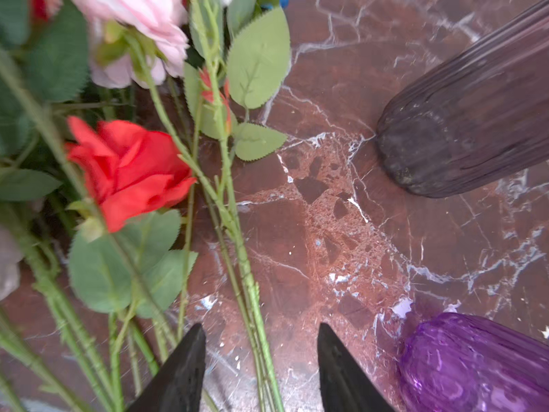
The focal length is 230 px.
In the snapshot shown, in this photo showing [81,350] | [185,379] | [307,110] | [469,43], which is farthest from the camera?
[469,43]

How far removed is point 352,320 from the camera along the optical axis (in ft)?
0.677

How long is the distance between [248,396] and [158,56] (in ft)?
0.816

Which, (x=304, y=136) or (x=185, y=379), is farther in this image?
(x=304, y=136)

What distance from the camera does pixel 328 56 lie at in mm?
242

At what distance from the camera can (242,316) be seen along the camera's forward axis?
0.617ft

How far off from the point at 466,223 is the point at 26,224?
366 millimetres

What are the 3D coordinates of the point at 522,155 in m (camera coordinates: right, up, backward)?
(0.158, 0.031, -0.158)

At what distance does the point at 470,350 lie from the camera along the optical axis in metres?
0.168

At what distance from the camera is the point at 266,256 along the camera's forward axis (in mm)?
199

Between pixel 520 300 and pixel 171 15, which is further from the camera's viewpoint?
pixel 520 300

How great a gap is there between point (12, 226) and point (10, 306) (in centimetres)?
7.2

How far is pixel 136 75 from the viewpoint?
165 millimetres

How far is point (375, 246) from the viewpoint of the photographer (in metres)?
0.221

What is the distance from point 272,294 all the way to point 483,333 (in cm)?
15.3

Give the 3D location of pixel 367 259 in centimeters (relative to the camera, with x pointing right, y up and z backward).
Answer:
(8.4, -4.6, -21.7)

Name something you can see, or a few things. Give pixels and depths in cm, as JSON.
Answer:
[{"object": "red rose", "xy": [132, 171], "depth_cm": 12.4}]

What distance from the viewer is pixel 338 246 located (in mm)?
214
